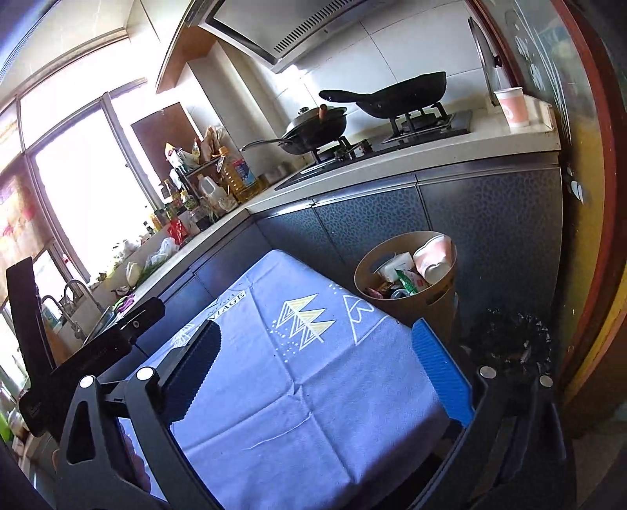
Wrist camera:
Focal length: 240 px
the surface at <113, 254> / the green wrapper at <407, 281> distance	152.8 centimeters
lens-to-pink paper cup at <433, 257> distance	39.5 centimeters
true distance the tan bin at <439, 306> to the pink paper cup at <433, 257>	9.0 centimeters
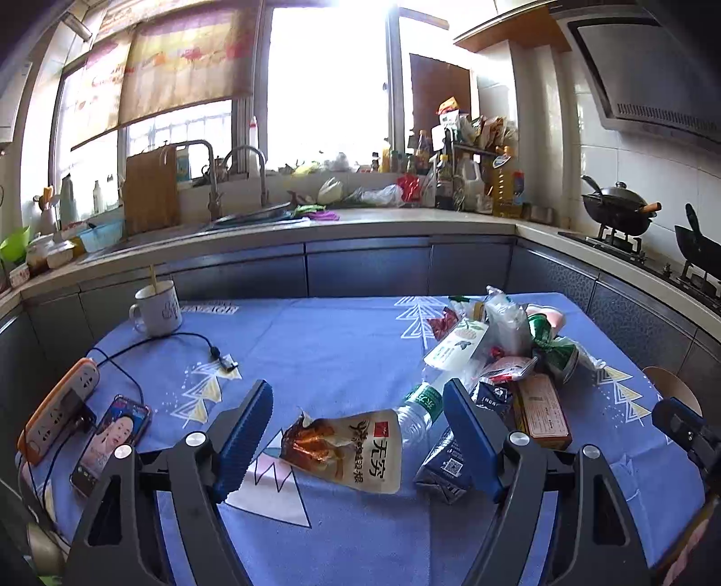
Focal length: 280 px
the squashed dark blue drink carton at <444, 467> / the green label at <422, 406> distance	6.7 centimeters
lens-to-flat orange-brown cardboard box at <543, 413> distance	24.1 centimeters
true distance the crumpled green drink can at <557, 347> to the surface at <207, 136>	155.7 centimeters
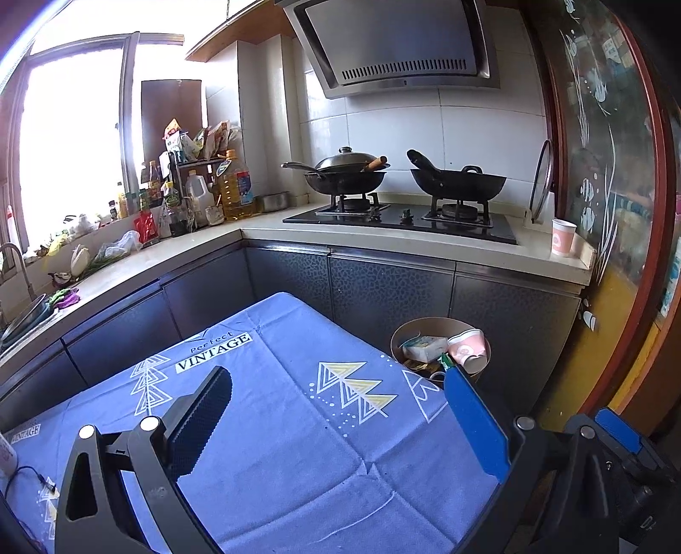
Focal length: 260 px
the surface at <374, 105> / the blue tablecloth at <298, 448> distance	126.2 centimeters
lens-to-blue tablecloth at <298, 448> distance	29.5 centimeters
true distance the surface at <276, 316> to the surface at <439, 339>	35.0 centimeters
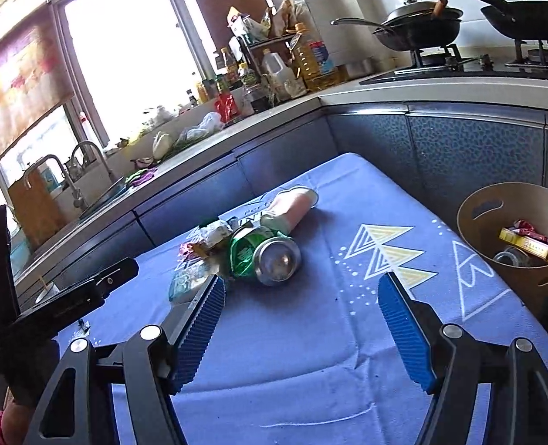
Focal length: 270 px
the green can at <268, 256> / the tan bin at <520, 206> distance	44.1 centimeters
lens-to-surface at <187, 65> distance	124.3 centimeters
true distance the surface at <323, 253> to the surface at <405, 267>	11.6 centimeters
